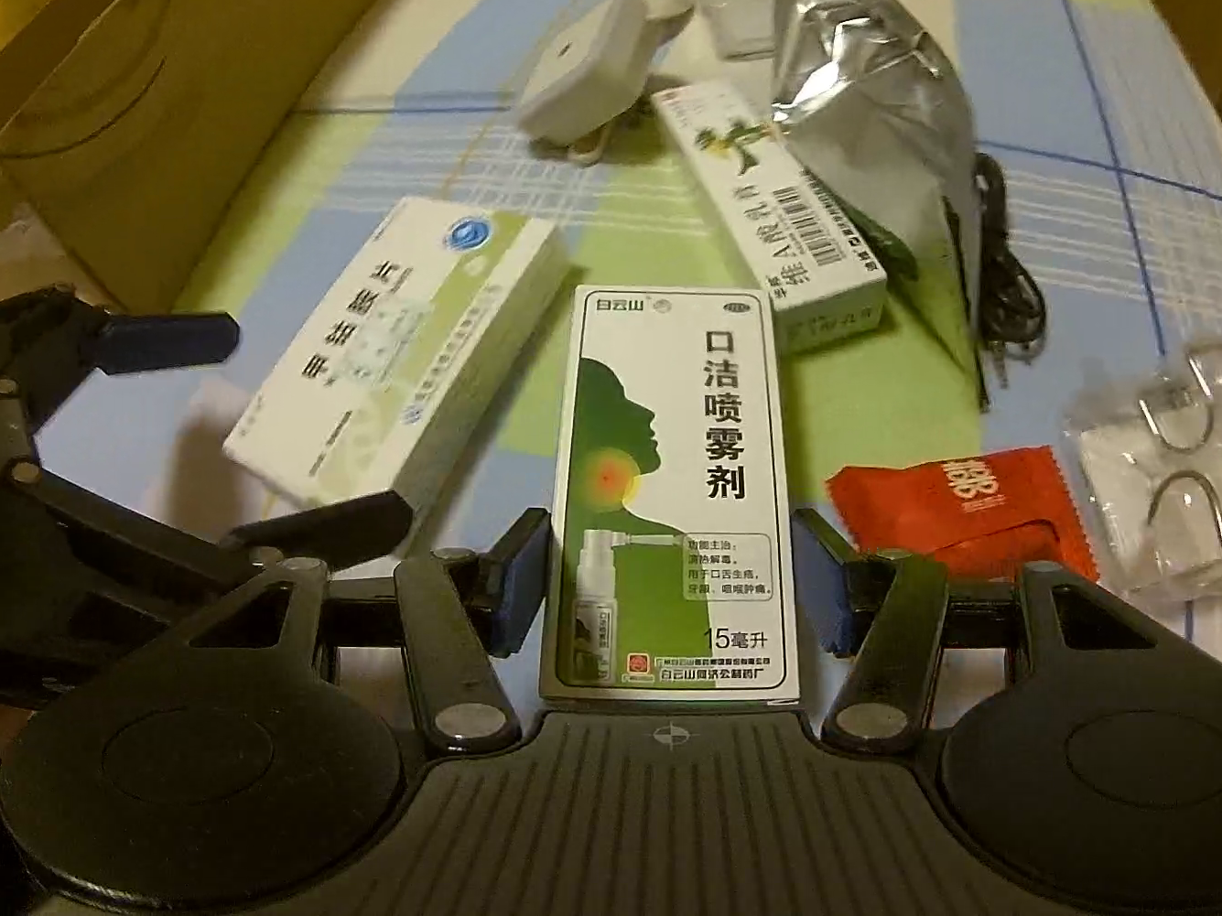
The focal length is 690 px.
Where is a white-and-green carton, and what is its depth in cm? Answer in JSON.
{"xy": [674, 558], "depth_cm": 13.3}
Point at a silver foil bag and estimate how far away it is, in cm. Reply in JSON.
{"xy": [872, 108], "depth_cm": 19.5}
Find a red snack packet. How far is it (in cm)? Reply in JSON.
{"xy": [989, 512], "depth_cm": 15.9}
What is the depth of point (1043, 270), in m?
0.227
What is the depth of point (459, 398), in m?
0.198
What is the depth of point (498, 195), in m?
0.276
